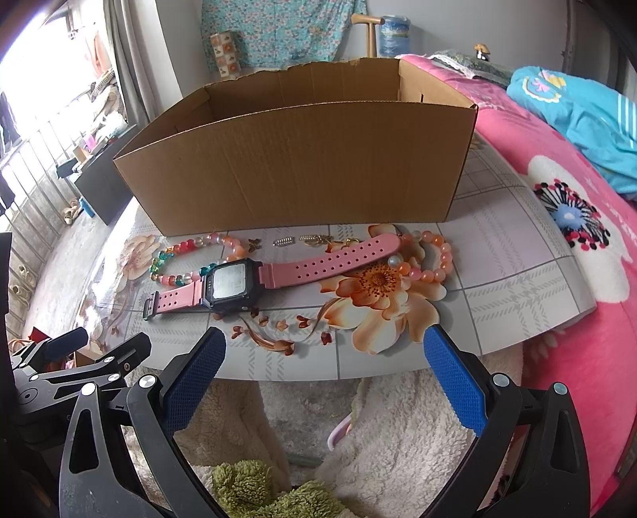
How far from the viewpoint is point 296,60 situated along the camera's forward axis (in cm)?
146.1

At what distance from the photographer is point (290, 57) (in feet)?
4.718

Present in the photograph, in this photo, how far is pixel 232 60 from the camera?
1.308 metres

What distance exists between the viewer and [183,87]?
1180mm

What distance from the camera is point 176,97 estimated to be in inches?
46.78

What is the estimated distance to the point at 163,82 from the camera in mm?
1065
